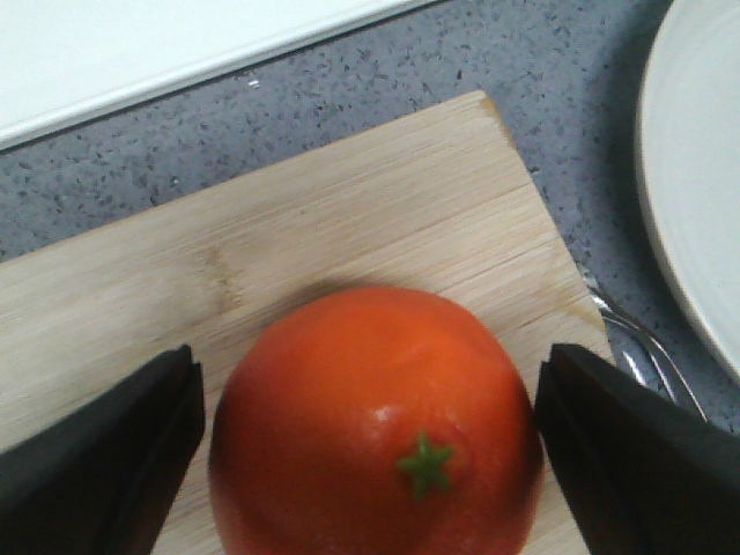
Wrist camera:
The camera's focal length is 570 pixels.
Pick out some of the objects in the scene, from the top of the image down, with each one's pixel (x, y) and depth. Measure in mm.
white plate: [66, 63], 173 mm
white plate: [688, 132], 201 mm
wooden cutting board: [441, 198], 168 mm
metal fork: [680, 392], 178 mm

